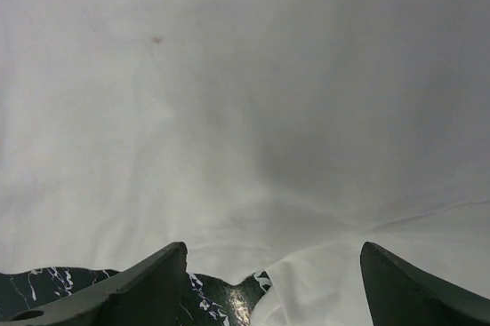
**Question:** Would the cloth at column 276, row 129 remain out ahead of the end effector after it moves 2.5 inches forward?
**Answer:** no

